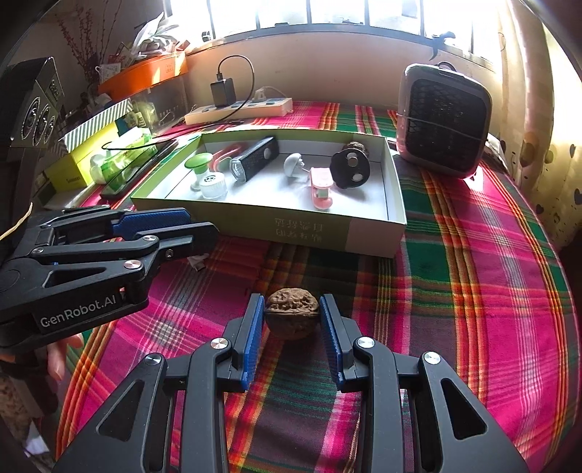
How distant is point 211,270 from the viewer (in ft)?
0.532

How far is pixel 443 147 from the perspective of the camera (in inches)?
7.79

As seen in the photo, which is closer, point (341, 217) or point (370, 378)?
point (370, 378)

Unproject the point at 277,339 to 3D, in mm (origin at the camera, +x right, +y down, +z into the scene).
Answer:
(-7, 57, 125)

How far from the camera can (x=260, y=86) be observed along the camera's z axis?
1.638 feet

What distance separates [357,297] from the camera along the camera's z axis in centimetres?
13.8

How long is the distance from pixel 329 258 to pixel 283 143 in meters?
0.169

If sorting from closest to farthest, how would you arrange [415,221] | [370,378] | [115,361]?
[370,378] < [115,361] < [415,221]

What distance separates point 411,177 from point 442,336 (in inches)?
7.24

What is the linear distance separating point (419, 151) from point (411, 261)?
157mm

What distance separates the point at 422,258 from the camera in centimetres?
15.2

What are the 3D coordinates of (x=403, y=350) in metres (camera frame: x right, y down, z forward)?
(0.069, 0.064, 0.111)

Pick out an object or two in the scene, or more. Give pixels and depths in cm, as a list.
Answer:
- plaid cloth [472,254]: 14.8 cm
- box [276,219]: 15.2 cm
- walnut [291,318]: 11.0 cm

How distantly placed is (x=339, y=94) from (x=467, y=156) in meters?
0.404

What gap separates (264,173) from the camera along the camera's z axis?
242 millimetres

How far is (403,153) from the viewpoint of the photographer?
0.240 meters

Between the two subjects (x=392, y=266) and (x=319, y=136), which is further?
(x=319, y=136)

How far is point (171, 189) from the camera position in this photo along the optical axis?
23.6cm
